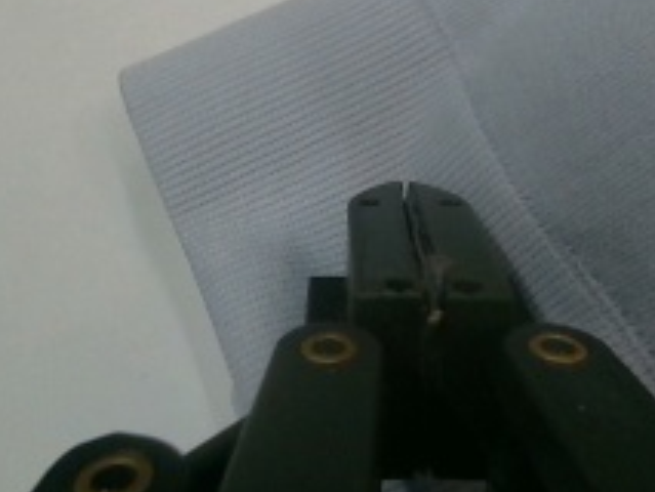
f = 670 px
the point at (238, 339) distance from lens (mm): 107
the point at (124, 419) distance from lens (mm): 122
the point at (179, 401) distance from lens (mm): 120
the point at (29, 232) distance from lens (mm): 139
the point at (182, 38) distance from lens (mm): 153
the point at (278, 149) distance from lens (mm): 116
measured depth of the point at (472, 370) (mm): 81
